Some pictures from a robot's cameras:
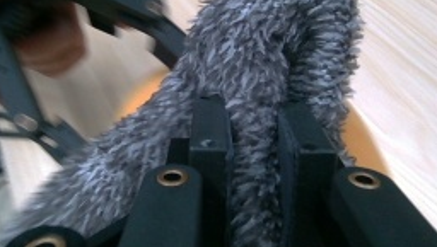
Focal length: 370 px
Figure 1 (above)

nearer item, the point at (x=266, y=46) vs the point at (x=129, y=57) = the point at (x=266, y=46)
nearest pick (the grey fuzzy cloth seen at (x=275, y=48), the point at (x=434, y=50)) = the grey fuzzy cloth seen at (x=275, y=48)
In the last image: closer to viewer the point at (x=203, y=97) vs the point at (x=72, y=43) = the point at (x=203, y=97)
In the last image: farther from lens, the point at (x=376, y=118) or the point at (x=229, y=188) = the point at (x=376, y=118)
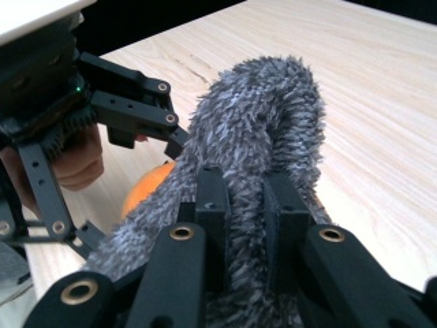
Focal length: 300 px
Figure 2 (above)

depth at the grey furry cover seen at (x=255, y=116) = 9.1 cm
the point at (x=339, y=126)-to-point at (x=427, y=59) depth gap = 7.0 cm
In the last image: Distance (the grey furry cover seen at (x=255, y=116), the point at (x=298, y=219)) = 3.5 cm
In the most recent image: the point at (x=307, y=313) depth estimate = 6.6 cm
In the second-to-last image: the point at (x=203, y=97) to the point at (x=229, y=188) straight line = 2.5 cm
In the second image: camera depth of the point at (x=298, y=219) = 7.2 cm
